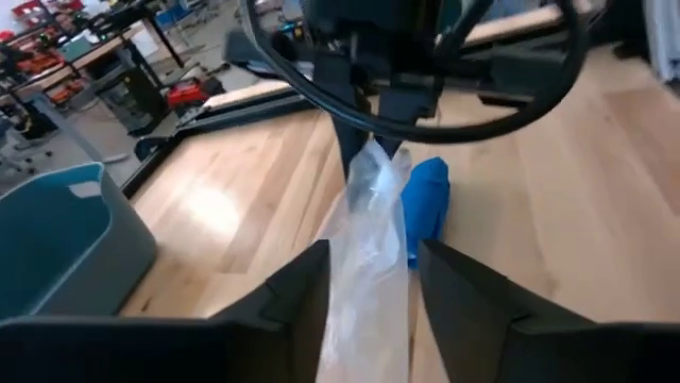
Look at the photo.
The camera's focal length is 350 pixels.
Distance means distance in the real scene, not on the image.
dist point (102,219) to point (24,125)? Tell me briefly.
Approximately 5.019 m.
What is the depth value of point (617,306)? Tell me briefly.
Roughly 0.213 m.
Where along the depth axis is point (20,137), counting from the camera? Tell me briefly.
It's 4.067 m away.
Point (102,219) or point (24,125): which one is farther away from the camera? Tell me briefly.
I think point (24,125).
